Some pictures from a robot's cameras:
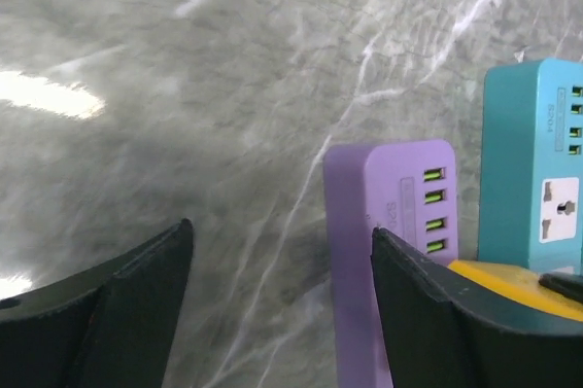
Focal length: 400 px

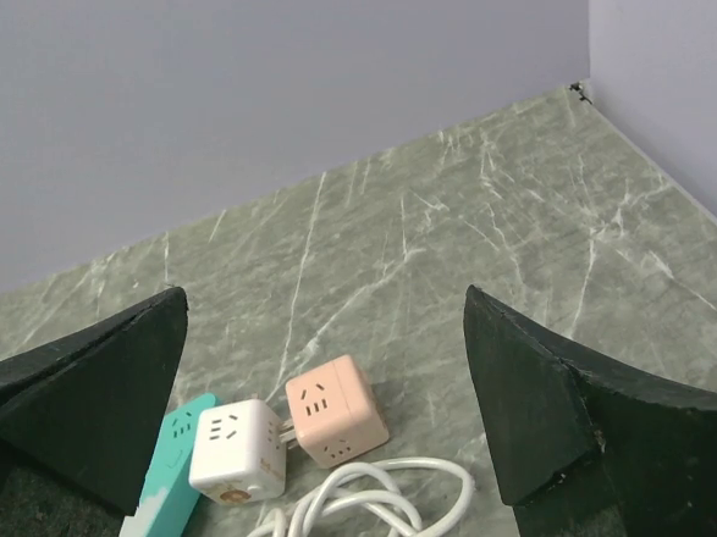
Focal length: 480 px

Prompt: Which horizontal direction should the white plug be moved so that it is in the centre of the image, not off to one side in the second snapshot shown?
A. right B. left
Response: A

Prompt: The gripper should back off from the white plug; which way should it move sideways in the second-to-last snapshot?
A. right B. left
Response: B

